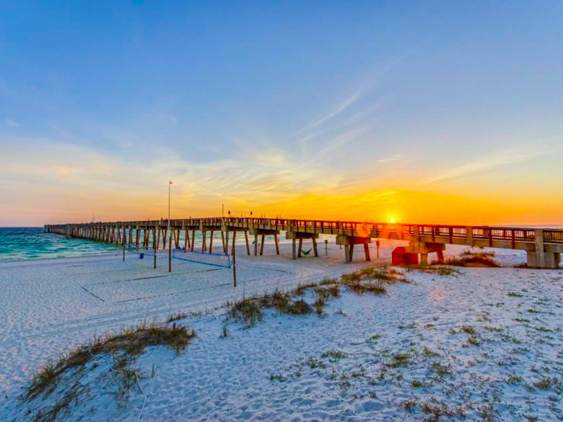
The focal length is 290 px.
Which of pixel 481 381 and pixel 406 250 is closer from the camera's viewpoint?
pixel 481 381

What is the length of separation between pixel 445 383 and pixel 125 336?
8.36 metres

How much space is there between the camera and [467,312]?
9.38m

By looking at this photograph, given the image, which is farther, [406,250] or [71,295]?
[406,250]

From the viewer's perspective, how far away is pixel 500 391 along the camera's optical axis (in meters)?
4.98

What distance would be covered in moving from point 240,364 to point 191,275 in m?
16.7

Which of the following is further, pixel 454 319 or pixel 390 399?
pixel 454 319

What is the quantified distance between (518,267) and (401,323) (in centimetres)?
1363

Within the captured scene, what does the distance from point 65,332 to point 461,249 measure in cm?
4608

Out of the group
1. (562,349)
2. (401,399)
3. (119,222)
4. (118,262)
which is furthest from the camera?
(119,222)

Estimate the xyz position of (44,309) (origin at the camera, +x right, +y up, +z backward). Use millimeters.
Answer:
(-11374, -4794, -13774)

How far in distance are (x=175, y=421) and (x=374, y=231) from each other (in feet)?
73.9

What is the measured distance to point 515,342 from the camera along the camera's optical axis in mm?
6839

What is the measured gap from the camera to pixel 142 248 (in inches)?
1922

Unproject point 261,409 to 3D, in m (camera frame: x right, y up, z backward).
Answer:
(-0.38, -3.69, -5.31)

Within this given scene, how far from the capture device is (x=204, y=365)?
23.5 feet

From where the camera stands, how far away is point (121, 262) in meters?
31.1

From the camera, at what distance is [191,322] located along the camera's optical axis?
996 centimetres

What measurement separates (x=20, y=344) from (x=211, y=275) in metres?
13.2

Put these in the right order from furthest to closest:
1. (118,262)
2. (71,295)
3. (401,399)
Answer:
(118,262)
(71,295)
(401,399)

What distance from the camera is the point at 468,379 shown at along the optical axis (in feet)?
17.8

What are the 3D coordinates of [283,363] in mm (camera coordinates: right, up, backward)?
(40, -3763, -7056)

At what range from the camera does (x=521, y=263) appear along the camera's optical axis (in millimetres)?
20139
